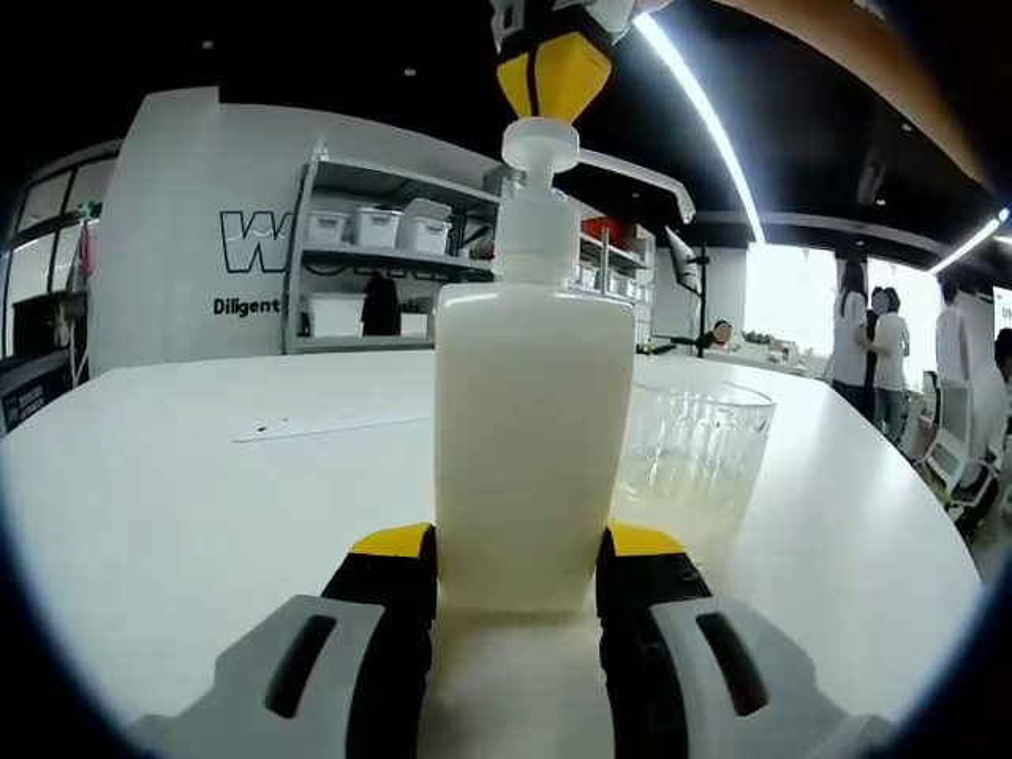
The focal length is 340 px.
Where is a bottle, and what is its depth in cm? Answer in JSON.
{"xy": [532, 351], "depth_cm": 8.7}
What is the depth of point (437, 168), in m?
2.48
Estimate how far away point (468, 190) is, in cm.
210.8
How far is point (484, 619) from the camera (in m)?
0.10
